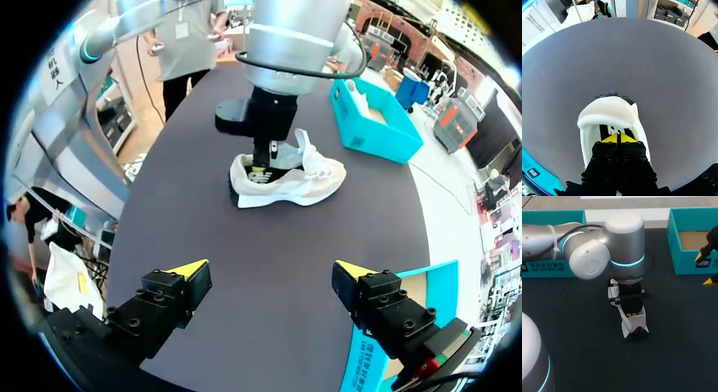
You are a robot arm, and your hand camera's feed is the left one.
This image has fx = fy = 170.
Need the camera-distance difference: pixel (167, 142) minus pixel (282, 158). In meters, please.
0.096 m

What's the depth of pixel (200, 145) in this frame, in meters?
0.472 m

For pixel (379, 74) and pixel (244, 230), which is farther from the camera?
pixel (379, 74)

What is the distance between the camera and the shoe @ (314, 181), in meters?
0.372 m

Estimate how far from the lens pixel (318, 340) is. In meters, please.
0.277 m

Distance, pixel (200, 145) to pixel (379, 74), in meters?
5.637 m

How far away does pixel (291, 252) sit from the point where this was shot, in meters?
0.363 m

